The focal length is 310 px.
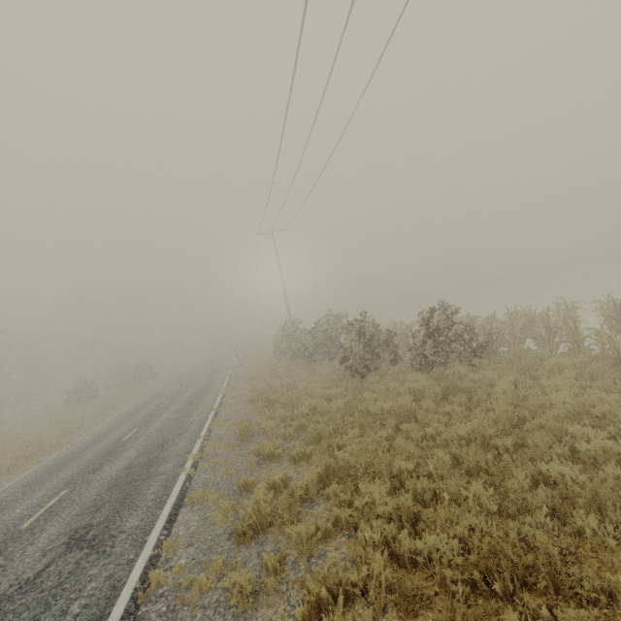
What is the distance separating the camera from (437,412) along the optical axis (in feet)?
28.4

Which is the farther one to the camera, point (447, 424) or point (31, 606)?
point (447, 424)

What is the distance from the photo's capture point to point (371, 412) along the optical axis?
9750 millimetres

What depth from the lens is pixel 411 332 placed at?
13195 millimetres

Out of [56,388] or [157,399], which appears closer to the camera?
[157,399]

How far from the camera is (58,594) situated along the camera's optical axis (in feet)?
16.2

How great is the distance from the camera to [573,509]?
4578 mm

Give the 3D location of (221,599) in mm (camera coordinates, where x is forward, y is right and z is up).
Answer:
(4344, -1242, -4038)

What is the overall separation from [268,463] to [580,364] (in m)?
9.30

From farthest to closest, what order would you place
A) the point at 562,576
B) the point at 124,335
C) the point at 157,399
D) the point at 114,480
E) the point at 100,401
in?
1. the point at 124,335
2. the point at 100,401
3. the point at 157,399
4. the point at 114,480
5. the point at 562,576

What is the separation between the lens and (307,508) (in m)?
5.88

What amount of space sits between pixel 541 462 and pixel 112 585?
7.04m

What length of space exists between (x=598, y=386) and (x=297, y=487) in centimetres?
720

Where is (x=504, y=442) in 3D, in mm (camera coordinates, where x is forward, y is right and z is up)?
(6188, 3858, -2639)

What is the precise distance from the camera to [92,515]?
722 cm

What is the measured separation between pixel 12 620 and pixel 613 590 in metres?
7.87

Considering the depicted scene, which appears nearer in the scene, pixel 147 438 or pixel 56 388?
pixel 147 438

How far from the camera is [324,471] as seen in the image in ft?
20.7

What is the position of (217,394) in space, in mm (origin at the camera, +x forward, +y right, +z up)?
(19000, -5670, -5136)

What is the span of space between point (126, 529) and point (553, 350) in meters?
13.7

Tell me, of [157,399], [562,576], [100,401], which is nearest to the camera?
[562,576]
